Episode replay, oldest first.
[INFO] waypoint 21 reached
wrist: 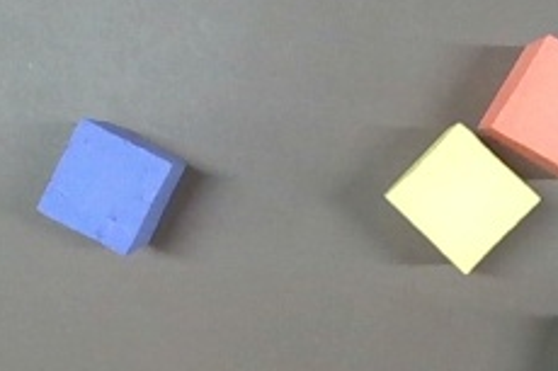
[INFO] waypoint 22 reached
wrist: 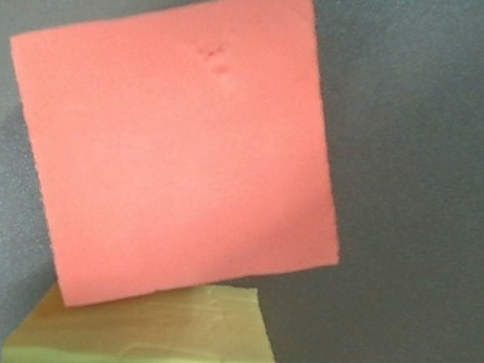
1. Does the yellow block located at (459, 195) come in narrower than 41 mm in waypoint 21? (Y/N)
N
